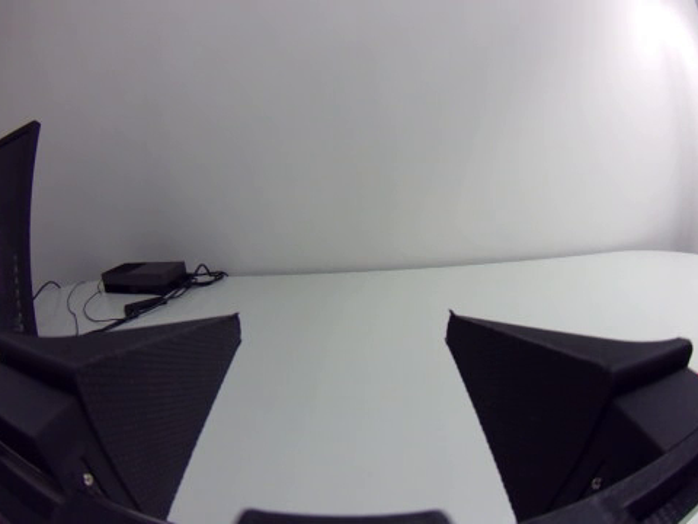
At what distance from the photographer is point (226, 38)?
64.7 cm

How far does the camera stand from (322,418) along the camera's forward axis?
0.331 meters

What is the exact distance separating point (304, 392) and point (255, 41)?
0.760m

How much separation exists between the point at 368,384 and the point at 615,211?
85.1 cm

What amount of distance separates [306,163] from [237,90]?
0.255 metres

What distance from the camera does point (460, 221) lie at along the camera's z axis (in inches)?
29.93

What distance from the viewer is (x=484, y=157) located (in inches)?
27.71

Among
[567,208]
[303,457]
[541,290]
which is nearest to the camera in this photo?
[303,457]

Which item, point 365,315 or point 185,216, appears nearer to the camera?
point 365,315

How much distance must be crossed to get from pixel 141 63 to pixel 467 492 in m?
1.109

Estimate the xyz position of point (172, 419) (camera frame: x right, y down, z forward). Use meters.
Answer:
(-0.042, 0.039, 0.065)

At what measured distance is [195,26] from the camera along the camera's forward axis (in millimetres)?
635

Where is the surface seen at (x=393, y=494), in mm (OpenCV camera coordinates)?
(38, 196, 227)

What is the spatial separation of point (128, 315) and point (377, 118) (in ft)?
2.322

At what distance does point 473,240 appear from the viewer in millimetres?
773

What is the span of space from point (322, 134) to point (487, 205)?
43.0cm

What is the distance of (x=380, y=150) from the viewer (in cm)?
72.1

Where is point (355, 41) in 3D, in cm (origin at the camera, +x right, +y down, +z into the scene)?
(1.8, -50.3, 63.7)

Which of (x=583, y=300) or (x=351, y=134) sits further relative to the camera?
(x=351, y=134)

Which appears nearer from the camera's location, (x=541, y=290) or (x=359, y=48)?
(x=541, y=290)

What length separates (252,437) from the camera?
30.3 cm

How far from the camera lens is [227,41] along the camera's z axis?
0.650m

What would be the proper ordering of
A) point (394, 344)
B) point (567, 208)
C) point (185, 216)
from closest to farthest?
point (394, 344) < point (567, 208) < point (185, 216)
